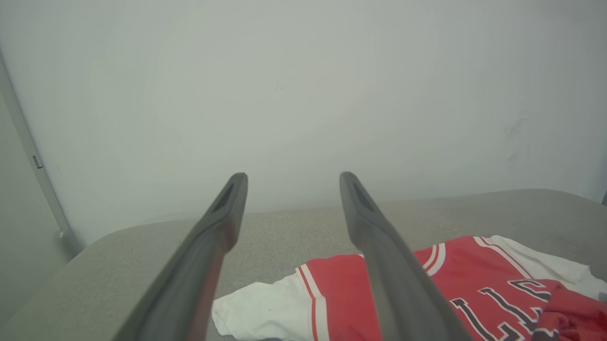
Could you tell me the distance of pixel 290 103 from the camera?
1.988 ft

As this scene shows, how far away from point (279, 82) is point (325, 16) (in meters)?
0.192

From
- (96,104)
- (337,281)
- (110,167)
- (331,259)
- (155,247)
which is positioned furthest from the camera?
(110,167)

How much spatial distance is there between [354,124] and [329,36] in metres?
0.232

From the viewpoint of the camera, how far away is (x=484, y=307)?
0.716ft

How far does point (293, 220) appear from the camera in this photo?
45.6cm

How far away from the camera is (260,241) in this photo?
1.298 feet

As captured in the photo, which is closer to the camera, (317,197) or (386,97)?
(386,97)

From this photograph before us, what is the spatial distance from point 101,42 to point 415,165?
882mm

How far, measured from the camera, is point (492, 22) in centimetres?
59.5

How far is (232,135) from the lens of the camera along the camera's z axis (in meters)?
0.617

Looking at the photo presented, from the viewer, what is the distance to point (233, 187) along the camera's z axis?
91mm

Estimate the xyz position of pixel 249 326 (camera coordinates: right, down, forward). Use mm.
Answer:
(-58, 167, 249)

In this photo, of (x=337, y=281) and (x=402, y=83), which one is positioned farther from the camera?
(x=402, y=83)

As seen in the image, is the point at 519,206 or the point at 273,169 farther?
the point at 273,169

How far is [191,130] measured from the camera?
1.970 feet

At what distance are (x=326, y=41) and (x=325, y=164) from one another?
320mm

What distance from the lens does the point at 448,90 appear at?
64.3 centimetres

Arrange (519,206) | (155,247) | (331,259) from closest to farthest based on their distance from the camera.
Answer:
(331,259)
(155,247)
(519,206)

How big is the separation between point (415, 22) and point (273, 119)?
43.9cm

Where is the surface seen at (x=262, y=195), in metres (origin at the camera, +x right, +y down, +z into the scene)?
(-0.121, 0.072, 0.683)

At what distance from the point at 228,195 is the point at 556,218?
618 millimetres

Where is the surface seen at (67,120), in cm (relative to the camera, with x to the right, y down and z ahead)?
(-59.9, -12.8, 55.8)
